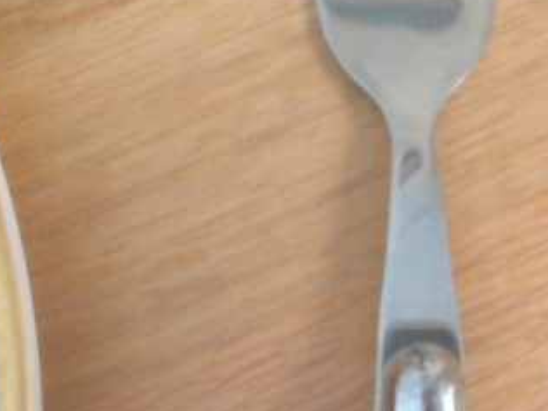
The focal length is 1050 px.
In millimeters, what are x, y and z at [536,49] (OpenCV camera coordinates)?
(38, -23, 153)

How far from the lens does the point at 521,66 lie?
0.15m

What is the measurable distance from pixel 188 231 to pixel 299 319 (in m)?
0.02

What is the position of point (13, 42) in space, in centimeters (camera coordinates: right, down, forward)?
(-3.7, -2.3, 15.4)

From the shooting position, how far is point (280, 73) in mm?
153

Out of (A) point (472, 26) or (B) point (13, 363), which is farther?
(A) point (472, 26)

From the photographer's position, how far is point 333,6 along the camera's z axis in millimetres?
152

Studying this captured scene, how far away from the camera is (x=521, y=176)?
150mm

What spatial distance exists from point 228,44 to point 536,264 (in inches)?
2.14

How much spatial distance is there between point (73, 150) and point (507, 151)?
2.44 inches

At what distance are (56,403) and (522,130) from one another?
0.251ft

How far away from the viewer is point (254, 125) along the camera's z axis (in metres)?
0.15

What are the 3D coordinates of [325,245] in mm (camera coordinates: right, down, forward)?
(7, 6, 149)

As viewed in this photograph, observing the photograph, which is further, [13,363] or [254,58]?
[254,58]

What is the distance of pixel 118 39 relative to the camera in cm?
15.4

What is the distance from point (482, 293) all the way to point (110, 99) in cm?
6.0

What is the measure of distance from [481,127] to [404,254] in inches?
0.91

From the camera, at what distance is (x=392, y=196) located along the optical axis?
0.15 metres

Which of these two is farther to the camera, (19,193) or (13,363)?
(19,193)

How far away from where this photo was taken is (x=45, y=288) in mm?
149

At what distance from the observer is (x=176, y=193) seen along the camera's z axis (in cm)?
15.1
